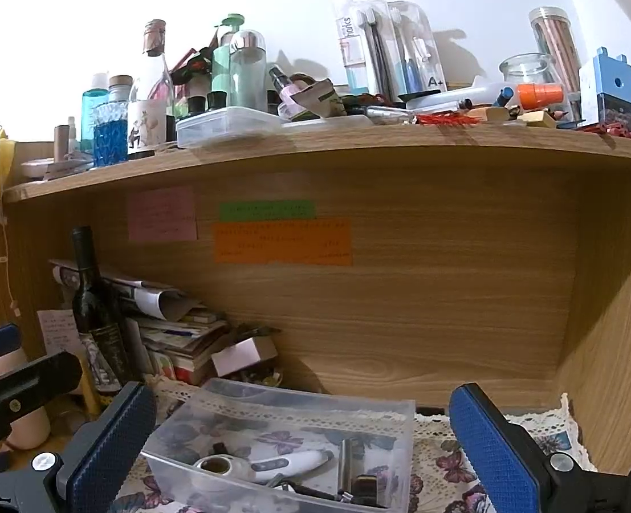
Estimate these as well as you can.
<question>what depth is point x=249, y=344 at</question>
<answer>456 mm.</answer>
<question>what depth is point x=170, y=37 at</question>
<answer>487 mm.</answer>
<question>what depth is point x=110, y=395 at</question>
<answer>387 mm.</answer>
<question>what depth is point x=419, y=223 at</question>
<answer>436 mm.</answer>
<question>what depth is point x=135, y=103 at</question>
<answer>300 mm.</answer>
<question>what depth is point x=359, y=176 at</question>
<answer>444 mm.</answer>
